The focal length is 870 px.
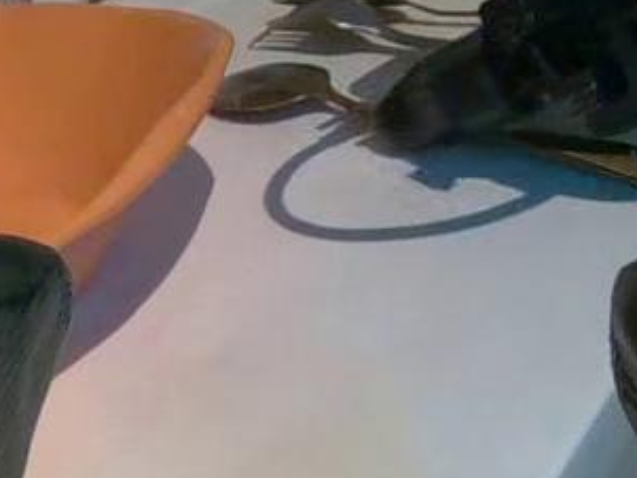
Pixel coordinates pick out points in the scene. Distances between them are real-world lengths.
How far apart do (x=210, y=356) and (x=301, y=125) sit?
0.12 meters

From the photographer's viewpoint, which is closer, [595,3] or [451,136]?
[595,3]

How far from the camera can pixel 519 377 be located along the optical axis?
0.20 meters

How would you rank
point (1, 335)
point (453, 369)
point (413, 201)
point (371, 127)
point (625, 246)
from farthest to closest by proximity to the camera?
point (371, 127)
point (413, 201)
point (625, 246)
point (453, 369)
point (1, 335)

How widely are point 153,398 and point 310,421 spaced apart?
0.04 metres

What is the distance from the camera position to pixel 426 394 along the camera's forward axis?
0.20 meters

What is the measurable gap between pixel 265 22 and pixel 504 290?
0.737 ft

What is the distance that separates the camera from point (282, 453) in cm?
19.7

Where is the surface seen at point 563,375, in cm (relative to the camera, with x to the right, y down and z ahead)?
(5.6, 3.1, 20.3)

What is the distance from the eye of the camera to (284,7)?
0.42 meters

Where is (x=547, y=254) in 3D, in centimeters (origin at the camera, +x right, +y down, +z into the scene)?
(6.1, 0.4, 23.8)

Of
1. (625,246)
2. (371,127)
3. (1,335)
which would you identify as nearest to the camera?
(1,335)

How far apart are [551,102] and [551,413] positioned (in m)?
0.09

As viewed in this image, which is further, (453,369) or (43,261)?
(453,369)

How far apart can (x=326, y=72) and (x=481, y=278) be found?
13.7 cm

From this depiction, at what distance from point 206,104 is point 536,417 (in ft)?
0.35

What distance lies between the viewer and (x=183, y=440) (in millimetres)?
204

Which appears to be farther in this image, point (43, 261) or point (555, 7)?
point (555, 7)

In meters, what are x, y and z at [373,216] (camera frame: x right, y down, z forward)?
(0.016, -0.007, 0.265)

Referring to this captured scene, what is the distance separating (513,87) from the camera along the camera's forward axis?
0.24 m

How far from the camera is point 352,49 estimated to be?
14.31 inches

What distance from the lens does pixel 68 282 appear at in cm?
10.0

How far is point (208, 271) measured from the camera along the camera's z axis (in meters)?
0.26
